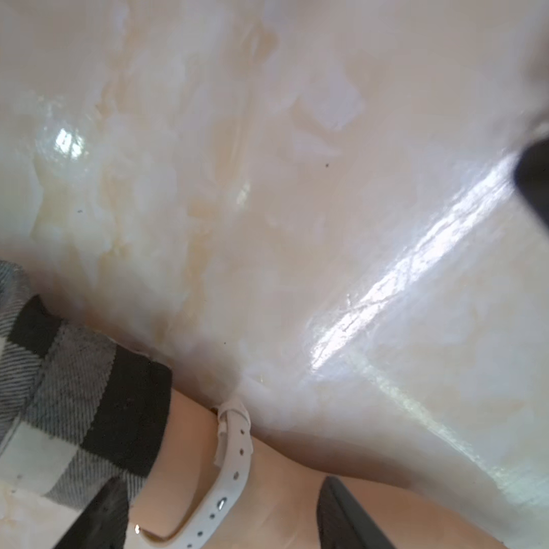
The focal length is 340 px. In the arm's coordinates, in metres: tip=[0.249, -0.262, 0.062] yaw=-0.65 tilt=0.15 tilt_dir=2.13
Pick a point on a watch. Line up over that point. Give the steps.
Watch: at (231, 471)
Going straight down, the gripper lands at: (245, 378)
Offset right in the image: about -0.001 m
Offset up in the image: about -0.013 m
Image right, in the arm's axes = (cos(yaw), sin(yaw)) = (cos(-0.65), sin(-0.65)) = (0.796, -0.605)
Image up, in the arm's axes = (-sin(yaw), cos(yaw)) = (0.605, 0.796)
Move = offset right * image right + offset up * image up = -0.001 * (0.796, -0.605) + (-0.013) * (0.605, 0.796) = (-0.009, -0.010) m
New position = tip + move = (0.249, -0.262) + (-0.009, -0.010) = (0.240, -0.272) m
Distance to move = sqrt((-0.009)^2 + (-0.010)^2) = 0.013 m
Already lined up (within 0.02 m)? 0.013 < 0.02, so yes
